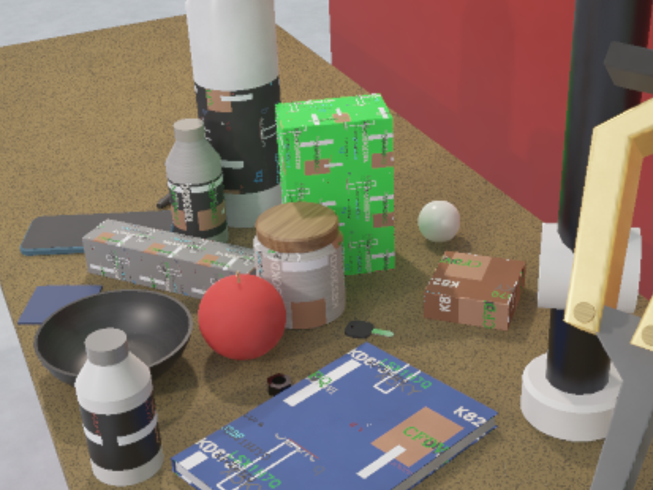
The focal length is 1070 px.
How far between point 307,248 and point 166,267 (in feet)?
0.557

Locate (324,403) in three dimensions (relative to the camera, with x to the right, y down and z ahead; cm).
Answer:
(-0.1, 12.7, 85.6)

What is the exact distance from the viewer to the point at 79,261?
1105mm

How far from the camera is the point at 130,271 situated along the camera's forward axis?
3.459 feet

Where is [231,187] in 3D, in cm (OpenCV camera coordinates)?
(-10.0, -6.1, 113.1)

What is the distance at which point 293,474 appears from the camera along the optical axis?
0.783 meters

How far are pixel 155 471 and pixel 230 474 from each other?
65mm

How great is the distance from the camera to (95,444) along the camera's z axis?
2.583 feet

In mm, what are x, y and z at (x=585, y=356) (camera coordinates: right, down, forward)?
(193, 83, 802)

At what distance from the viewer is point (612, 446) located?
0.229 meters

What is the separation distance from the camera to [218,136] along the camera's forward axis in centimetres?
110.7

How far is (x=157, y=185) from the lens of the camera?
1254mm

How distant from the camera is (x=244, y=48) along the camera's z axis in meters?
1.059

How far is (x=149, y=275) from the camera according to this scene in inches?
41.17
